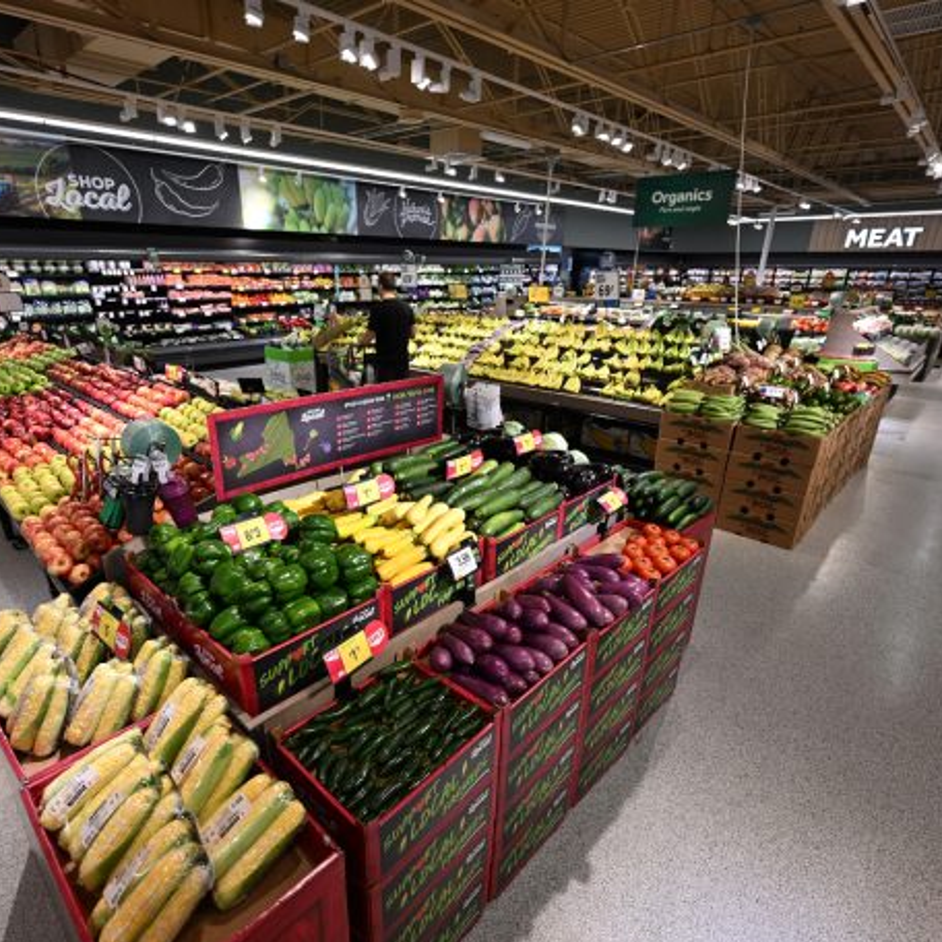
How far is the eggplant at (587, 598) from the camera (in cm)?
223.2
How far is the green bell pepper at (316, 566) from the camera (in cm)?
199.9
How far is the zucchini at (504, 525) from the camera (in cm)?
247.9
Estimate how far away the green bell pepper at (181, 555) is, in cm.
208.0
